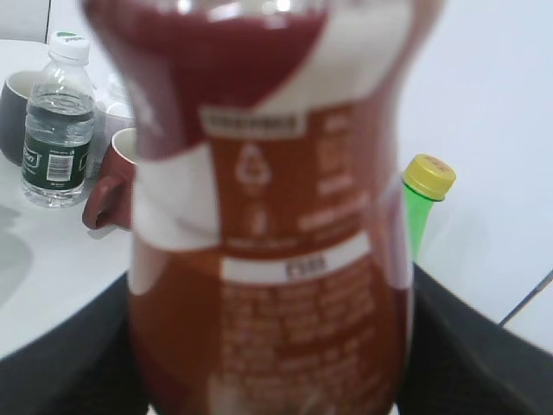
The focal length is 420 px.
Is pixel (8, 302) nearer the camera than pixel (498, 256), or is it the reverse? Answer: pixel (8, 302)
How far is pixel (32, 214) located from pixel (15, 201), in centimetres? Leave out the unit. Answer: 3.0
Is the separation between pixel (85, 193) and the camera under 42 centimetres? Write 1 for yes and 0 for no. Answer: 0
Quick one: depth of pixel (457, 278), in centimetres? Leave out the unit. Answer: 60.3
Find the depth of pixel (15, 201). [centimetres] Leave out the unit. Answer: 50.7
What's the z-distance of pixel (32, 214) from the camera, in centimetres? Leave out the unit. Answer: 49.9
How far away from the viewer does pixel (498, 158) sit, in centimetres? Leave out the unit. Answer: 53.2
Q: distance between pixel (85, 193) and pixel (8, 302), in centimetres? Leave out the unit. Answer: 18.0
